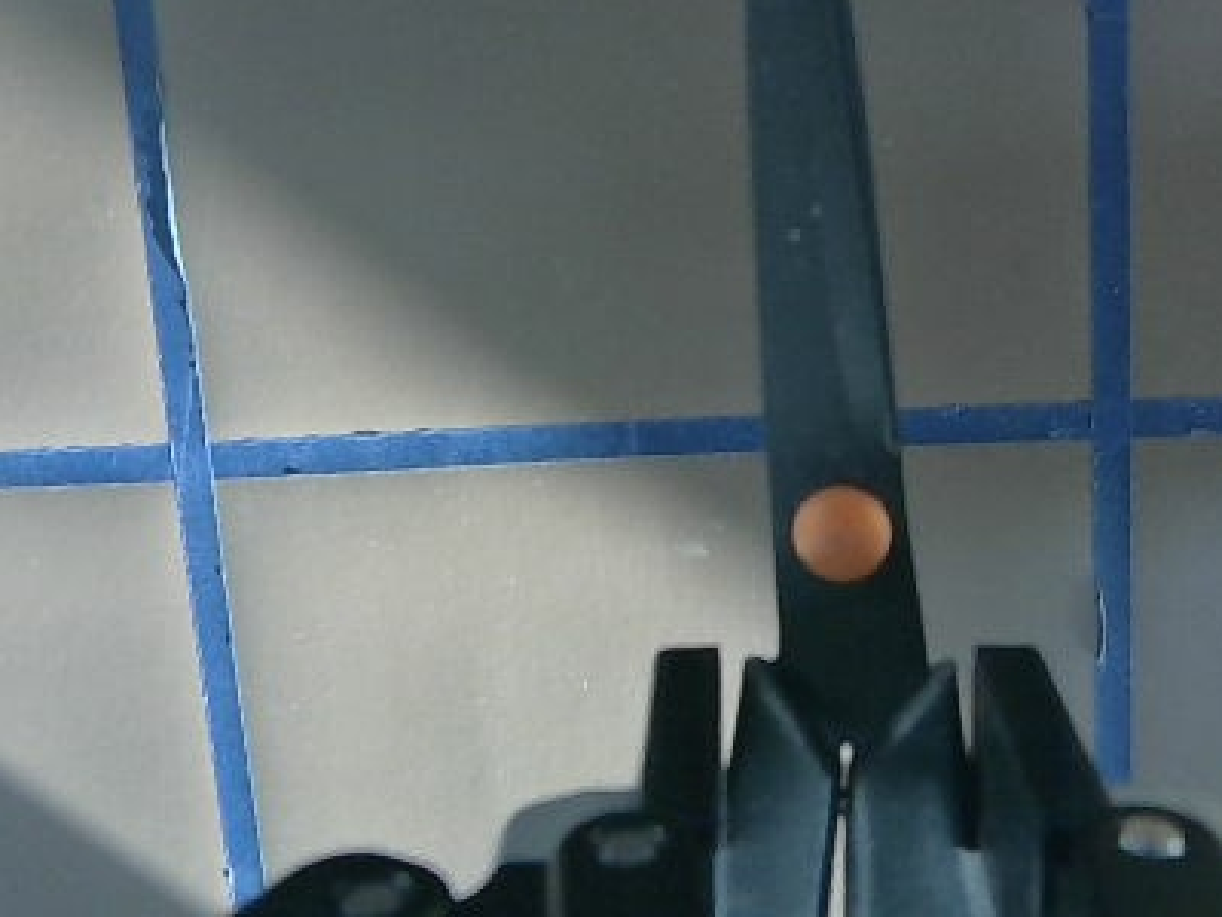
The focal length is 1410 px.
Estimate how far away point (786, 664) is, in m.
0.15
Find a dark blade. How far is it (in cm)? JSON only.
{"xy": [853, 637], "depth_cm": 14.5}
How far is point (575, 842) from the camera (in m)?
0.11
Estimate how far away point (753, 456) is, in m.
0.35
